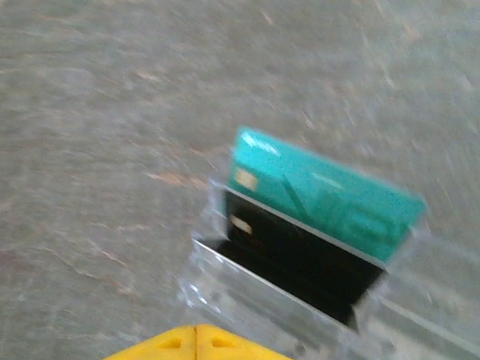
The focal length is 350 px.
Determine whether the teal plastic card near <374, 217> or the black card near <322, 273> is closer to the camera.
the teal plastic card
